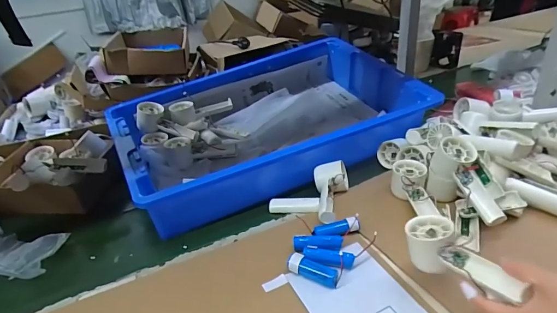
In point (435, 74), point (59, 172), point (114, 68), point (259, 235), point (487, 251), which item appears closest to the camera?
point (487, 251)

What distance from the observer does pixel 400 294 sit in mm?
475

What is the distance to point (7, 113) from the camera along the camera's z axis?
103.5 centimetres

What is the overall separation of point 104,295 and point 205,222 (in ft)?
0.668

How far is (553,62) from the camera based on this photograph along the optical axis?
30.38 inches

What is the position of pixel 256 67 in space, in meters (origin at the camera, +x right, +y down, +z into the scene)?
(-0.056, -0.231, 0.931)

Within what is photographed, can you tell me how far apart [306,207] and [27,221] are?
54.8 centimetres

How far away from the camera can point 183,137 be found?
2.637 ft

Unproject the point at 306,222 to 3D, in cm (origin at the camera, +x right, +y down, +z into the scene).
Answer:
(4.6, 10.9, 59.4)

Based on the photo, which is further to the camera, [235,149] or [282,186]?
[235,149]

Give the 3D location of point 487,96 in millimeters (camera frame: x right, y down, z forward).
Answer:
(602, -173, 1032)

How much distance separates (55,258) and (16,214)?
0.146 meters

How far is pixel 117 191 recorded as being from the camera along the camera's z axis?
0.752 meters

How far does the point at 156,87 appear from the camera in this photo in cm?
97.0

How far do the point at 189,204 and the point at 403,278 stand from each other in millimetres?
359

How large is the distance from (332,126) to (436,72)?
635 millimetres

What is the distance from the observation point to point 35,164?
2.220ft

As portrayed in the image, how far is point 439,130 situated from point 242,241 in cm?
41.5

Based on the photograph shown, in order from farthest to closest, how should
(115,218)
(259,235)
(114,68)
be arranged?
(114,68)
(115,218)
(259,235)

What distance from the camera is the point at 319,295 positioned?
19.15 inches

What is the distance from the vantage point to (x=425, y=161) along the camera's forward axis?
0.647m

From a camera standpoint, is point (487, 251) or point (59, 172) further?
point (59, 172)

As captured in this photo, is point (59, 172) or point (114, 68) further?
point (114, 68)
